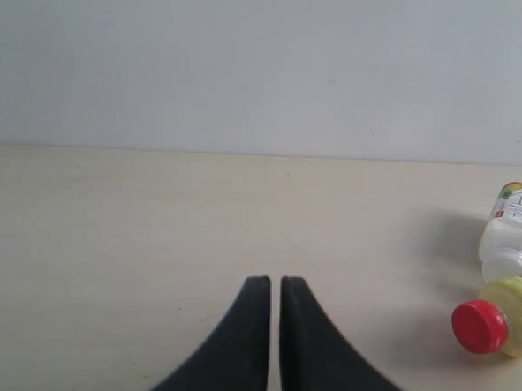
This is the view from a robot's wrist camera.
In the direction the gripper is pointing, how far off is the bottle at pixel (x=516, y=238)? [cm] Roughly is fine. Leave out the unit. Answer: 29
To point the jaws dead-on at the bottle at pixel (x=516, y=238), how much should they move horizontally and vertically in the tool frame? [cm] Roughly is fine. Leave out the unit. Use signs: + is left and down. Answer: -24, 13
